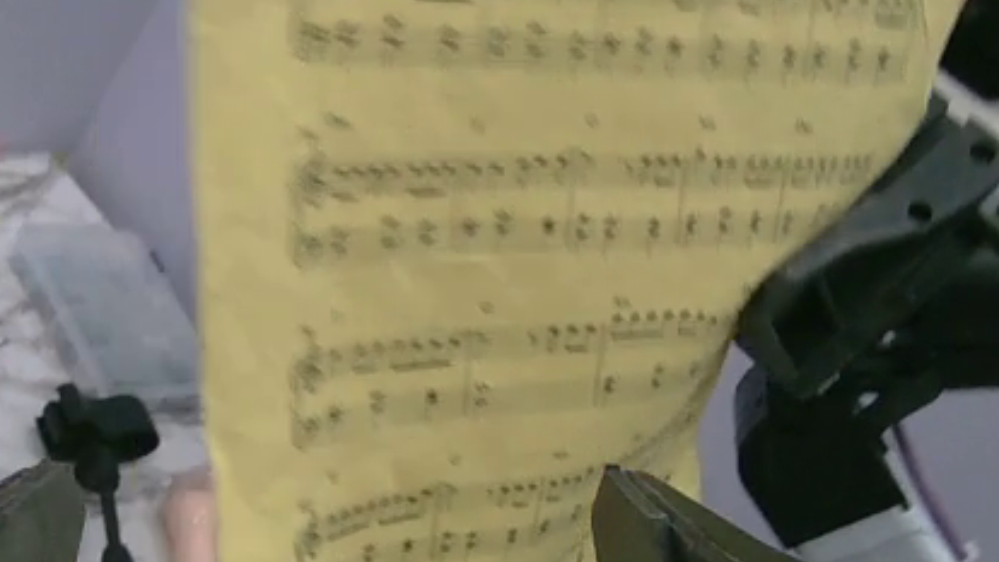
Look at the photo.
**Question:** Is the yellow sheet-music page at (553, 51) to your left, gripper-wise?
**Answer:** no

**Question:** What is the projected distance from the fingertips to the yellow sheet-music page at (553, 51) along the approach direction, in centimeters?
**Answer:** 9 cm in the pointing direction.

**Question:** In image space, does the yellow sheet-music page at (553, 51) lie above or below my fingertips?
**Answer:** In the picture, the yellow sheet-music page at (553, 51) is above the fingertips.

